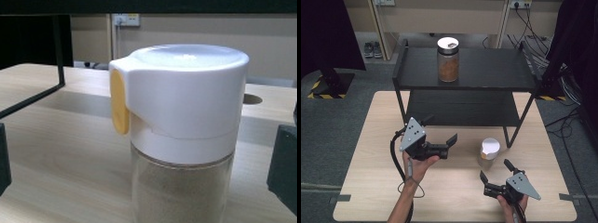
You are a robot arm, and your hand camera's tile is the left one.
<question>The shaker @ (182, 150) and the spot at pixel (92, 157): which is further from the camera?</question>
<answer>the spot at pixel (92, 157)</answer>
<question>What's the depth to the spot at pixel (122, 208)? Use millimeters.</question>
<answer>about 198 millimeters</answer>
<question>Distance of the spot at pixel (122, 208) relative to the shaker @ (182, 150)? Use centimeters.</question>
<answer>about 9.5 centimeters</answer>
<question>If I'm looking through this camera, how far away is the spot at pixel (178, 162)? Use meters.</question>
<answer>about 0.131 meters</answer>
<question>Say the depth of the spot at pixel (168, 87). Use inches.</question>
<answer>about 4.5 inches</answer>
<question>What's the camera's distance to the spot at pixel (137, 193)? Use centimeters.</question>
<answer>about 15.7 centimeters</answer>
